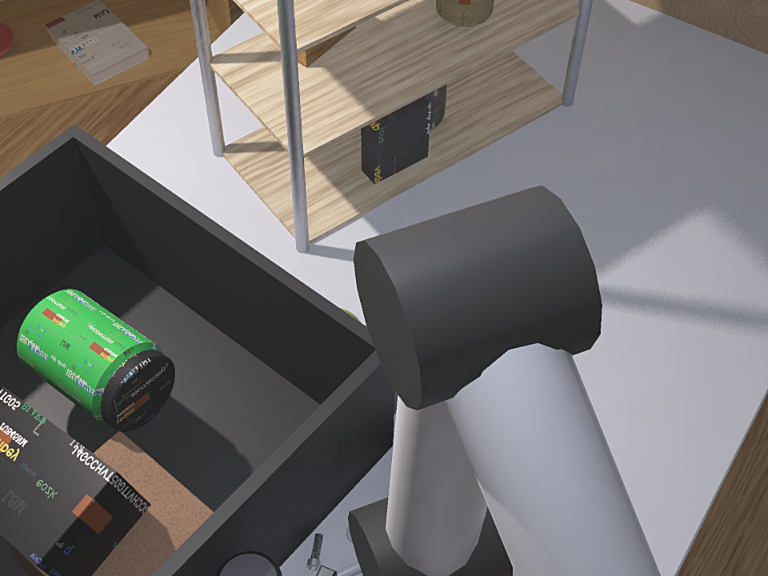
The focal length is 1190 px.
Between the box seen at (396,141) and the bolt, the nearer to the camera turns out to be the bolt.
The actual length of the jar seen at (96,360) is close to 0.145 metres.
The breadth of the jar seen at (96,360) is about 0.083 metres.
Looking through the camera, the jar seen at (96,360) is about 1.028 metres away.
